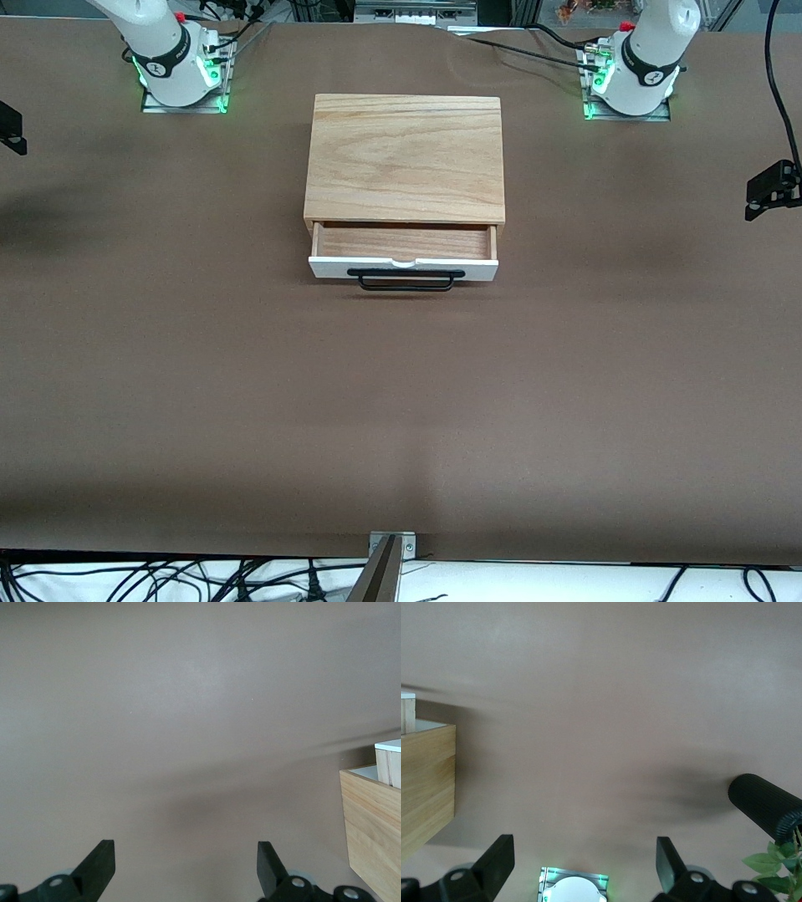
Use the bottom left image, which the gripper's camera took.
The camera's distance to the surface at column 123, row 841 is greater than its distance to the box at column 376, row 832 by 12 cm.
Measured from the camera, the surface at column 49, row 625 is 52 cm away.
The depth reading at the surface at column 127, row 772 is 58 cm.
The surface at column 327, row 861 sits 61 cm from the camera.
